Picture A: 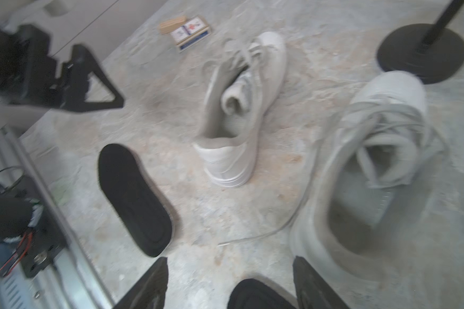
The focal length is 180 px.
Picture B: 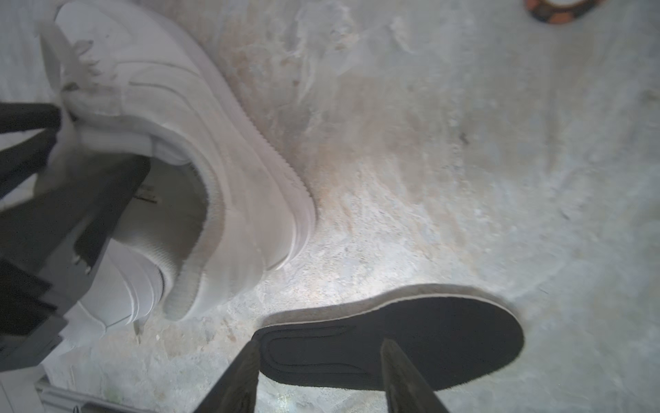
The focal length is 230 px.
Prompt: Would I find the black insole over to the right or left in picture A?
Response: left

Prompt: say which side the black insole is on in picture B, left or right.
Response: right

